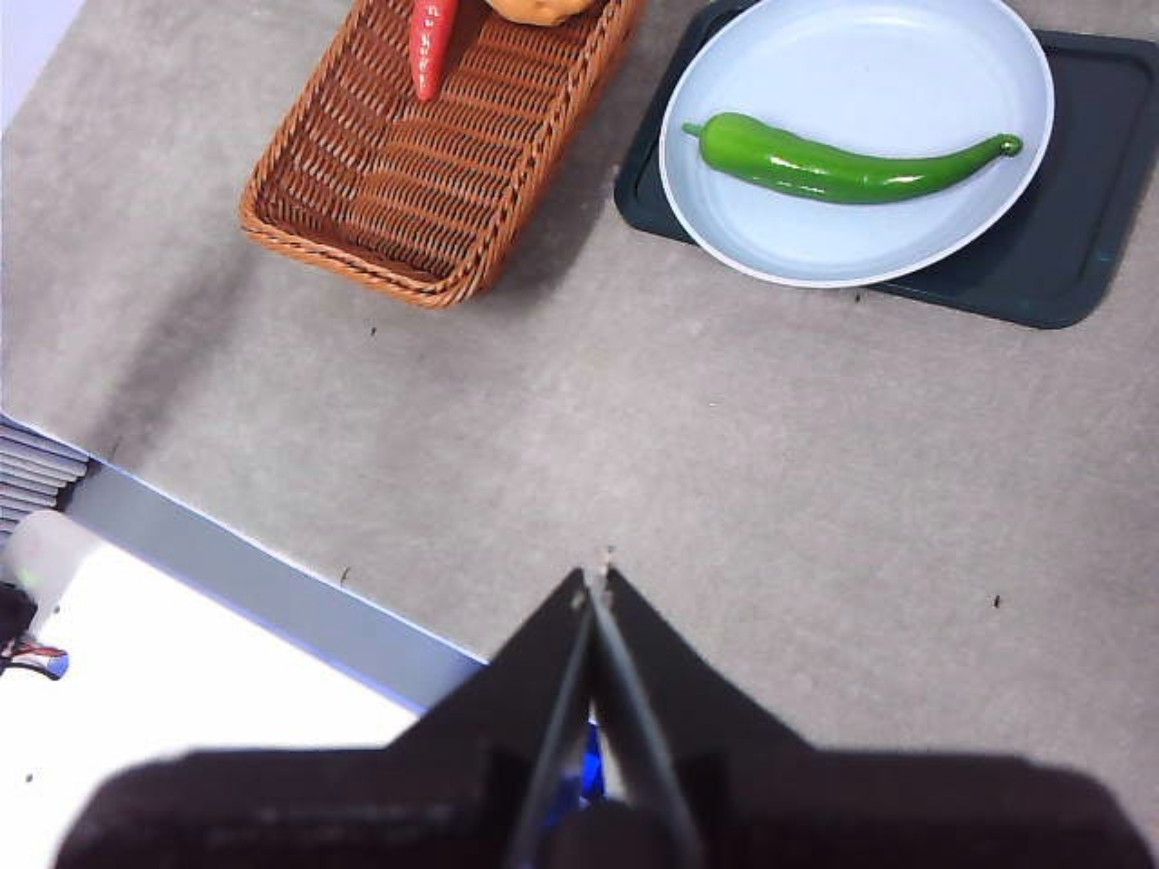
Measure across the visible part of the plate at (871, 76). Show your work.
True span ≈ 19.6 cm
Opposite edges: (661, 143), (1047, 143)
Span in pixels = 1047 − 661 = 386 px
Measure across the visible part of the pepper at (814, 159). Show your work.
True span ≈ 14.2 cm
Opposite edges: (699, 150), (974, 172)
Span in pixels = √((974 − 699)² + (172 − 150)²) = 276 px
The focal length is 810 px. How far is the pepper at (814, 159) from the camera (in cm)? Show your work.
Distance = focal length × true span ÷ span in pixels = 810 × 14.2 ÷ 276 = 41.7 cm
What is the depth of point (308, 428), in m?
0.53
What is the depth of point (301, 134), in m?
0.54
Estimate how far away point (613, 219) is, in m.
0.50
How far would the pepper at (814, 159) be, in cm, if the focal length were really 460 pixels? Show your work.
Distance = focal length × true span ÷ span in pixels = 460 × 14.2 ÷ 276 = 23.7 cm
